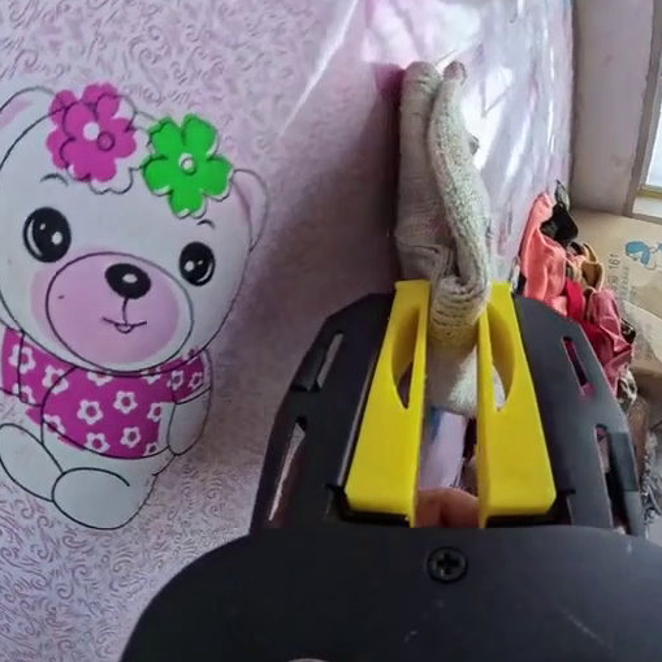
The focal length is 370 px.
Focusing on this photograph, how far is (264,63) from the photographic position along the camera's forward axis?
0.145 metres

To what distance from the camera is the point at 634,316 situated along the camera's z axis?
1479 mm

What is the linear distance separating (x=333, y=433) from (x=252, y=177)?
12.9 cm

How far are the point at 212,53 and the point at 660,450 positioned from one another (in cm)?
285.9

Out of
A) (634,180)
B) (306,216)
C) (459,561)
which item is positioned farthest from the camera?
(634,180)

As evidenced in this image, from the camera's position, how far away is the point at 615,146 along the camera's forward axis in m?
1.676

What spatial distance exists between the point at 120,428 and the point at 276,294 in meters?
0.105

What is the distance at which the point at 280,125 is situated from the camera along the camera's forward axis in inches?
6.48

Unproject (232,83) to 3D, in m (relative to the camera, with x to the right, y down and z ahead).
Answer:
(-0.050, -0.103, 0.138)

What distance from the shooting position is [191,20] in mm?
115

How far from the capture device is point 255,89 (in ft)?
0.482

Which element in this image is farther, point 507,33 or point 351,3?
point 507,33

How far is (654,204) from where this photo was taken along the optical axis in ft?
6.192

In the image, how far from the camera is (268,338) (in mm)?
207

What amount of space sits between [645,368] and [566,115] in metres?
1.341

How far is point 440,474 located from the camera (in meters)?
0.616

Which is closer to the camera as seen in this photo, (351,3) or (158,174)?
(158,174)

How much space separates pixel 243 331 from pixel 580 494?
0.163 meters

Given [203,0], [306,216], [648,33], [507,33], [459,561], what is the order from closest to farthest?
[459,561], [203,0], [306,216], [507,33], [648,33]

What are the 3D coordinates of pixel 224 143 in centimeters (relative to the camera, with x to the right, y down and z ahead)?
(-5.0, -7.7, 14.5)

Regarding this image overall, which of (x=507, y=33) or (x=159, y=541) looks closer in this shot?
(x=159, y=541)

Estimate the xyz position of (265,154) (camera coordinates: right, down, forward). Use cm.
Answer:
(-3.4, -8.2, 16.3)

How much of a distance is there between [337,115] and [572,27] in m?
2.065
